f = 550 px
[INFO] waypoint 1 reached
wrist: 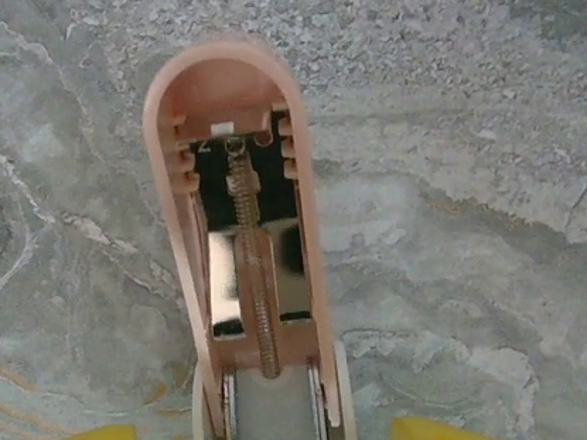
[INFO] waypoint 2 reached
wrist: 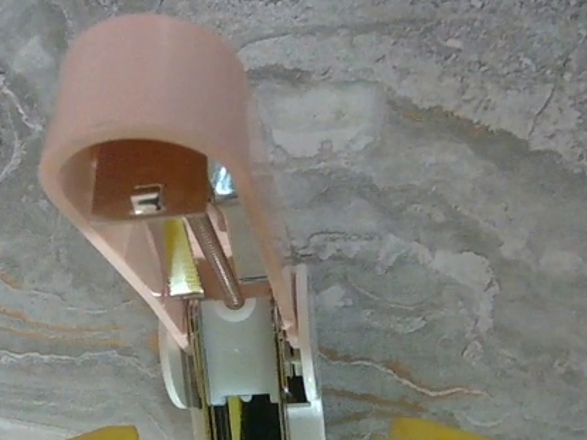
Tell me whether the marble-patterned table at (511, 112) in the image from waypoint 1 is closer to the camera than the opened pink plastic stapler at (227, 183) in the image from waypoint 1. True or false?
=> false
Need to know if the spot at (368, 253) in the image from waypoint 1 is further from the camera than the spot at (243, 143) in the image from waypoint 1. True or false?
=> true
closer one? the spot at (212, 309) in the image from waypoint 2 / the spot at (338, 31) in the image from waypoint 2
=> spot at (212, 309) in the image from waypoint 2
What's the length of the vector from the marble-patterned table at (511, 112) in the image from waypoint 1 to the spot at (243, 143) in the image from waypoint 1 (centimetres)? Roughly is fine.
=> 6
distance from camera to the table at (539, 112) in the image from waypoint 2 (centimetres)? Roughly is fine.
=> 12
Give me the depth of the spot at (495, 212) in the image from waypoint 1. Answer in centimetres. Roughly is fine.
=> 11
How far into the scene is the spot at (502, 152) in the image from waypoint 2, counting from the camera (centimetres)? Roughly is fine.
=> 12
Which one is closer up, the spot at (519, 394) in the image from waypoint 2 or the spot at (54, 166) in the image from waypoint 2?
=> spot at (54, 166) in the image from waypoint 2
